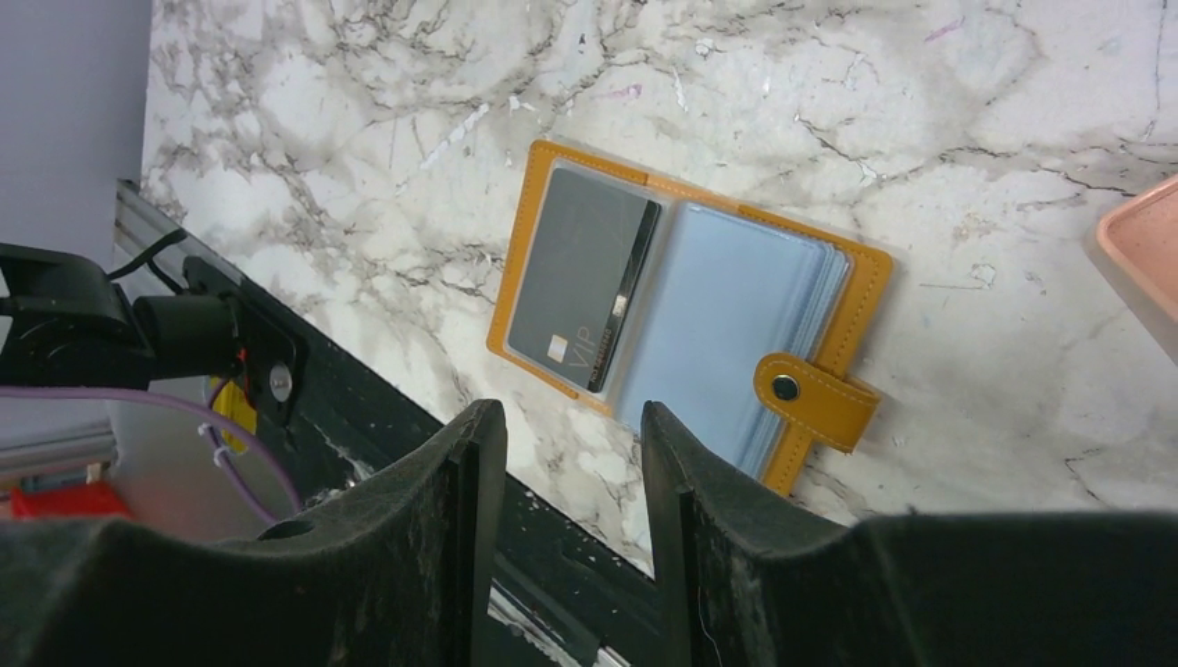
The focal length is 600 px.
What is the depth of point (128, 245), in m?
0.620
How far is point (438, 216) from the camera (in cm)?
33.0
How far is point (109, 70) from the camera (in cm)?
57.0
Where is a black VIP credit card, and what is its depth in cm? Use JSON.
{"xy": [595, 228], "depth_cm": 25.2}
